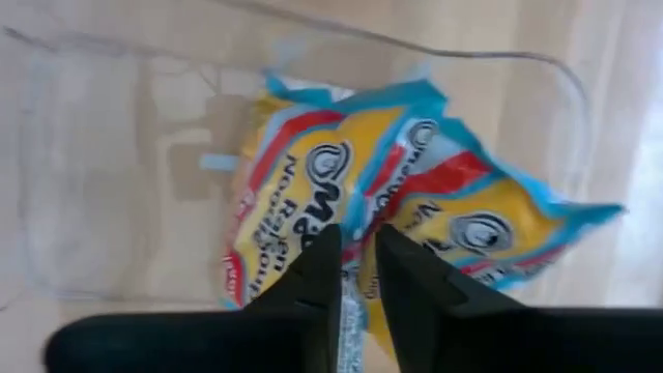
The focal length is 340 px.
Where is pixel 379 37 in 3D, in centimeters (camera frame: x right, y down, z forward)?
(3.1, -9.6, 21.2)

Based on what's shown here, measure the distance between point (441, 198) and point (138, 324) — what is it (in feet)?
0.414

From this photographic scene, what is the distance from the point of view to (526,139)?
254 millimetres

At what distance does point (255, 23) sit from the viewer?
0.193m

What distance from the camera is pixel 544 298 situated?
0.287 m

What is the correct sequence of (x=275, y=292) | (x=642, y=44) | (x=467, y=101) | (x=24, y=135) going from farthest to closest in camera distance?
1. (x=642, y=44)
2. (x=467, y=101)
3. (x=24, y=135)
4. (x=275, y=292)

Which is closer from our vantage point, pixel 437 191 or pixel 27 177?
pixel 437 191

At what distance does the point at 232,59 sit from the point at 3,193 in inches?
5.61

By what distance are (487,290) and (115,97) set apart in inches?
7.96

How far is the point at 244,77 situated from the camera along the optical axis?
0.645 ft

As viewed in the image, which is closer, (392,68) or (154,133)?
(154,133)

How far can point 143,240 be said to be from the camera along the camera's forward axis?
19.9cm

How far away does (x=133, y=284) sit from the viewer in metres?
0.203

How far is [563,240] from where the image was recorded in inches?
4.64

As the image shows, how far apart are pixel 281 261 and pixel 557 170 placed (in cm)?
24.8

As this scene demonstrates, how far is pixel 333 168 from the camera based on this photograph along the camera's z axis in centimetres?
12.3

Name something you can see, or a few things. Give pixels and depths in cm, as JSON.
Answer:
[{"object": "blue-edged packets", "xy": [415, 197], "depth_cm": 14.4}]

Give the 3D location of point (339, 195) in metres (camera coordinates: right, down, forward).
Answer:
(0.003, 0.003, 0.121)
